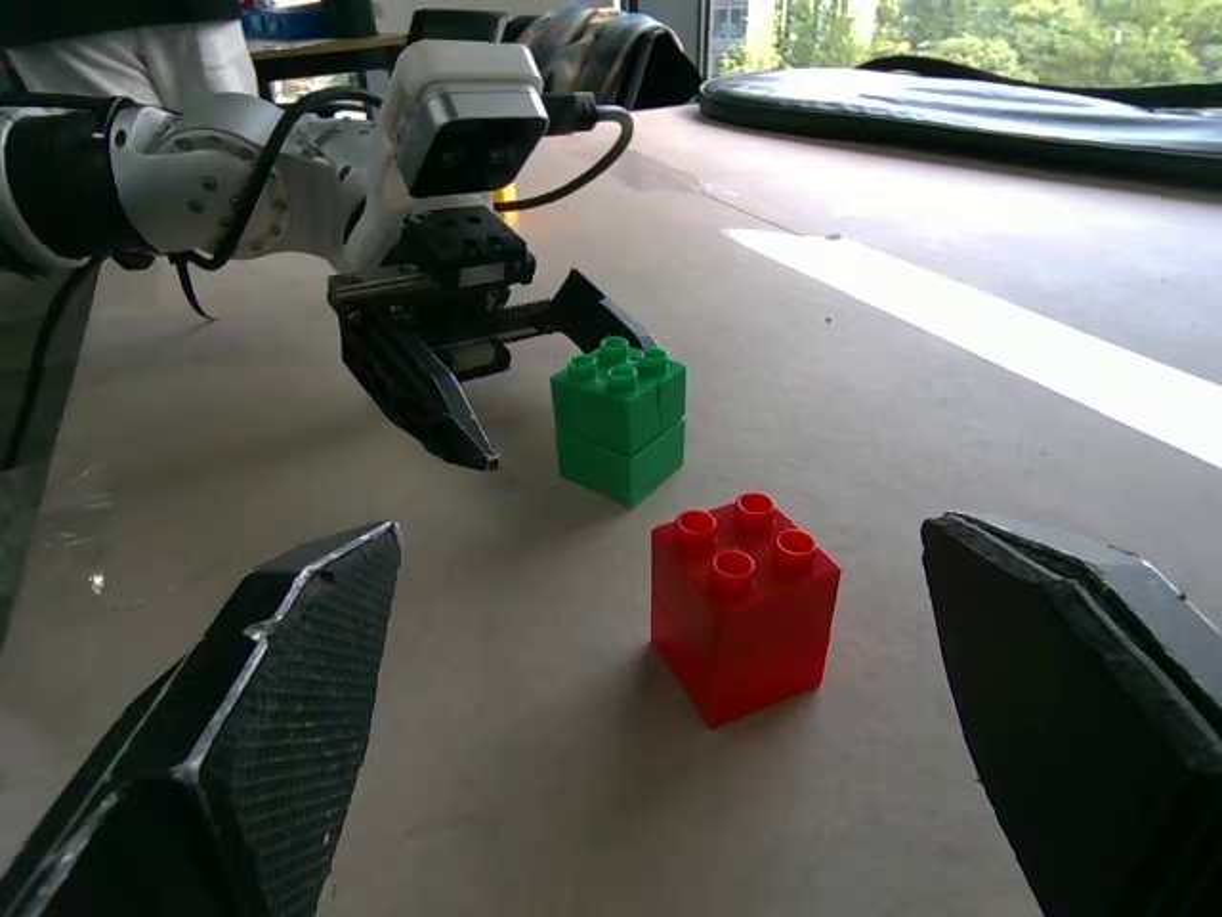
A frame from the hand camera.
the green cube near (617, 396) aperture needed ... 4.4 cm
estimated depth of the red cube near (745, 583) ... 15.5 cm
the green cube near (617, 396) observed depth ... 22.2 cm
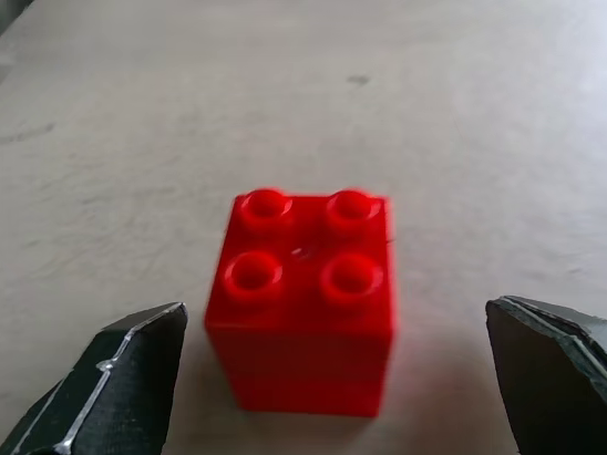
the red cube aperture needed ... 3.1 cm
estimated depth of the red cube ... 7.5 cm
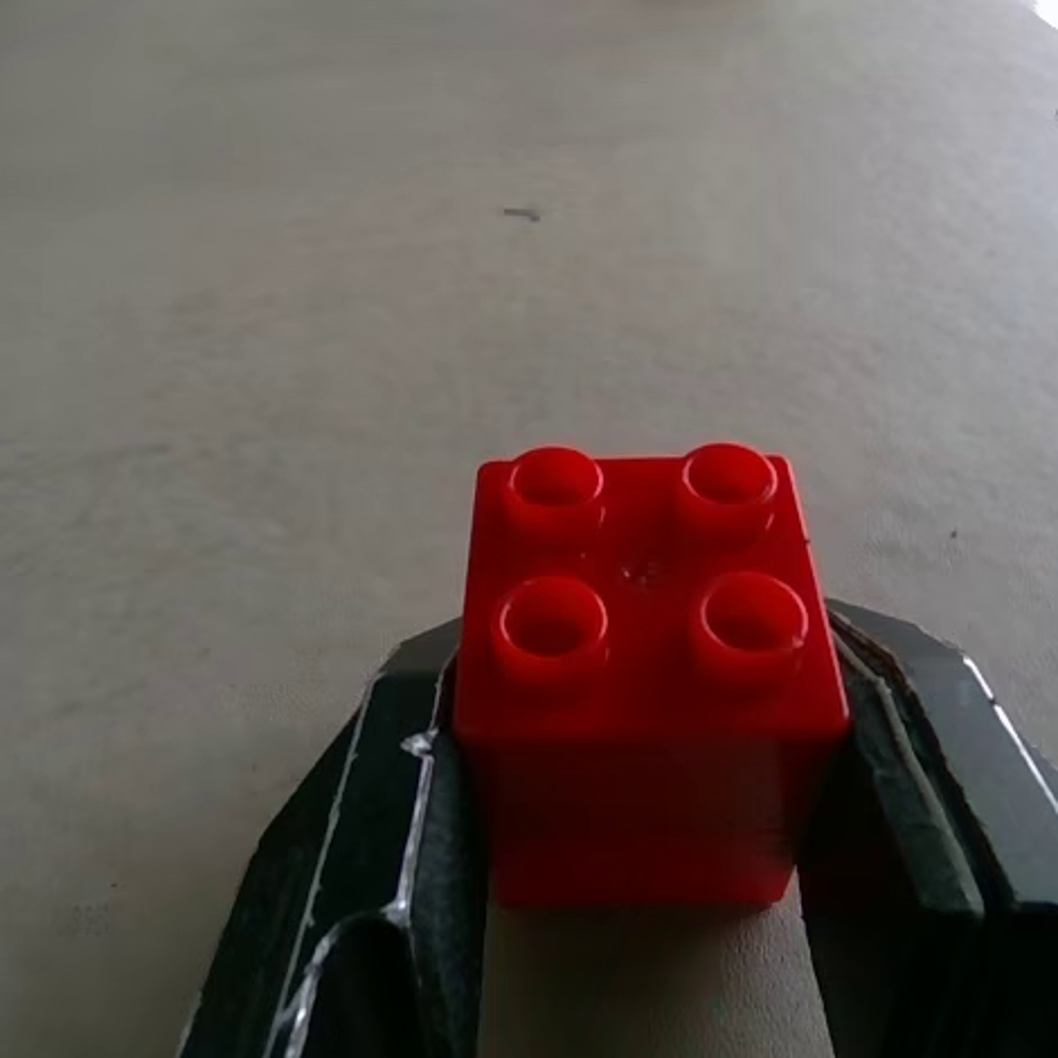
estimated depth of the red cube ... 6.7 cm
